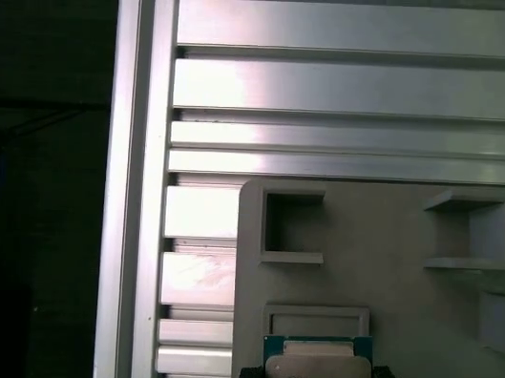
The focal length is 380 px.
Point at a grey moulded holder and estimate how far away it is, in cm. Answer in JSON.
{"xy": [474, 224], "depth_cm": 21.3}
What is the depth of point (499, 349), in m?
0.20
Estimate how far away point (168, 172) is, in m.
0.23
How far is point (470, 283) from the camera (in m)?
0.22
